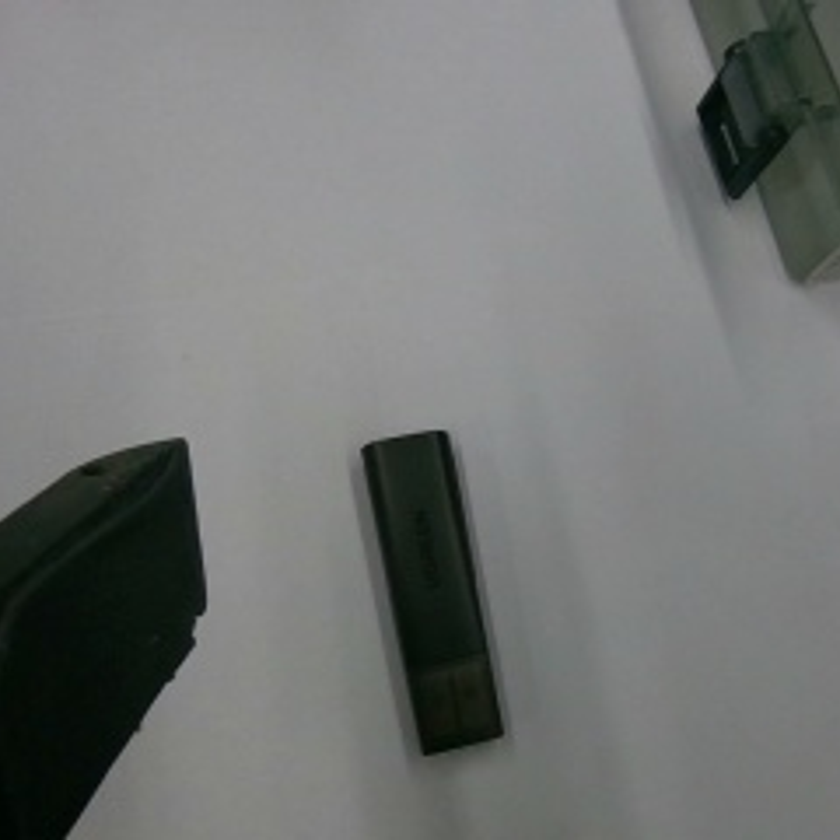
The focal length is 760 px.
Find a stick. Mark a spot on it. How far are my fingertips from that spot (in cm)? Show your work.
Where the fingertips would meet: at (562, 463), depth ≈ 11.2 cm
Stick: at (428, 586), depth ≈ 14.9 cm
Ahead = object depth − fingertip depth = 14.9 − 11.2 = 3.7 cm
Right of the fingertips ≈ -2.3 cm
Down from the fingertips ≈ 2.6 cm
Total distance = √(ahead² + right² + down²) = √(3.7² + (-2.3)² + 2.6²) = 5.1 cm
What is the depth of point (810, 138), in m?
0.161
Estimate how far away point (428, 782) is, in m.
0.146
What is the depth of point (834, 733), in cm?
15.6
